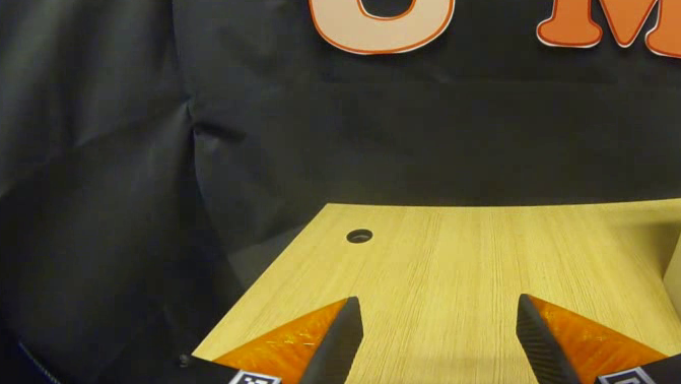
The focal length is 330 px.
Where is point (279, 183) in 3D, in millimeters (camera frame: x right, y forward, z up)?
(-134, 701, 19)

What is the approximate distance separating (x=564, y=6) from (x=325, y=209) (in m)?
0.667

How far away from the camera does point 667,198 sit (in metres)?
0.448

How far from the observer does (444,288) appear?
0.457 m

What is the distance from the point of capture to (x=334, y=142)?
0.630m

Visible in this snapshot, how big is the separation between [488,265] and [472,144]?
24.8 cm

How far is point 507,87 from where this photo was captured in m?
0.460

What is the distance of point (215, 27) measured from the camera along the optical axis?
0.532 m

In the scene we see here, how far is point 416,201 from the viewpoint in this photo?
662mm

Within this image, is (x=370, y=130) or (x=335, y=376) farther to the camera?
(x=370, y=130)

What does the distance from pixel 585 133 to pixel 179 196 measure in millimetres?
758

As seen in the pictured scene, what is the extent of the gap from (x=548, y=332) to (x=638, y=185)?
653 millimetres

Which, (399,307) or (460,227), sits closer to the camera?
(399,307)

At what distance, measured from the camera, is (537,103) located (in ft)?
1.496

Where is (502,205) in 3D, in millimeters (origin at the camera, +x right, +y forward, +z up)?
(327, 602, -37)

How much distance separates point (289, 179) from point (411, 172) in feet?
0.854

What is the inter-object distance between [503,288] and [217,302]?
55.2cm

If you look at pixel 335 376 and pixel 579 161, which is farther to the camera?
pixel 579 161

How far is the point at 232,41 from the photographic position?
545 mm

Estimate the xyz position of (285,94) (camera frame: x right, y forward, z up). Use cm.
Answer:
(-11.3, 59.5, 20.4)

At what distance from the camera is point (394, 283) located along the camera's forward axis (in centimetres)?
49.6
